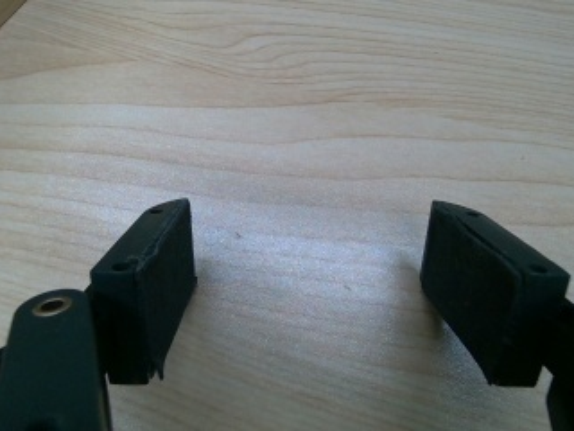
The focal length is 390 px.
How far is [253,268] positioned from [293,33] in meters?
0.101

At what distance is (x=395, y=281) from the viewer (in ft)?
0.351

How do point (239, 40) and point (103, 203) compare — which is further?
point (239, 40)

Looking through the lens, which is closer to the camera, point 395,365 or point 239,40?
point 395,365

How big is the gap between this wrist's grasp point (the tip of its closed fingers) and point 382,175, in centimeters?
3.3

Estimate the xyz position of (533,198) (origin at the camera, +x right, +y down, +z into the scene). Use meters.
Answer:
(0.076, -0.005, 0.122)

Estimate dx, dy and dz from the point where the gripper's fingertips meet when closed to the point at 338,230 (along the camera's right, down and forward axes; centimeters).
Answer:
(0.9, -0.2, 0.1)

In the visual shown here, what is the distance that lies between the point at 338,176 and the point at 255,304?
0.048m

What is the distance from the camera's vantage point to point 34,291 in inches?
4.03

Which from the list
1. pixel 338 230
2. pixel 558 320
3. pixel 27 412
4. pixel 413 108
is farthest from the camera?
pixel 413 108

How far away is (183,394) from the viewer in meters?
0.092

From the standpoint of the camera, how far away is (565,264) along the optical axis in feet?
0.366

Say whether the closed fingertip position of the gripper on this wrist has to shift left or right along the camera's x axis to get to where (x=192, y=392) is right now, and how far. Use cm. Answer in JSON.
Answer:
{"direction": "left", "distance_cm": 2.8}

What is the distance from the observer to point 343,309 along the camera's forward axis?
10.3 centimetres

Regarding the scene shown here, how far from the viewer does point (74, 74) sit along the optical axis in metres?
0.142

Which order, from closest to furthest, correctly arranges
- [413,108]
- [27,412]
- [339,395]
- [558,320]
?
[27,412], [558,320], [339,395], [413,108]

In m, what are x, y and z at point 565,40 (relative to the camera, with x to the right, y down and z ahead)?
(0.112, -0.070, 0.158)

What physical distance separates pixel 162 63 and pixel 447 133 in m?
0.106

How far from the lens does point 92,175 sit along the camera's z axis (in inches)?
4.75

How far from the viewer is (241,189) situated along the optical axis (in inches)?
4.71

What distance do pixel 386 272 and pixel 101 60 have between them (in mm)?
129

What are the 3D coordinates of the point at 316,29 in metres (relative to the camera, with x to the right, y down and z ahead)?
(0.012, -0.075, 0.157)

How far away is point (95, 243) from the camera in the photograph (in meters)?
0.110

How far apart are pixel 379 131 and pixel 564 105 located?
0.070 meters

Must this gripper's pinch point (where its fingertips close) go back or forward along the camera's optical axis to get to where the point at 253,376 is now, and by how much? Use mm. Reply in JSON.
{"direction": "back", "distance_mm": 19}

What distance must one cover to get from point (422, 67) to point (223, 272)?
0.108 m

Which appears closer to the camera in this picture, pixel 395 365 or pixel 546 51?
pixel 395 365
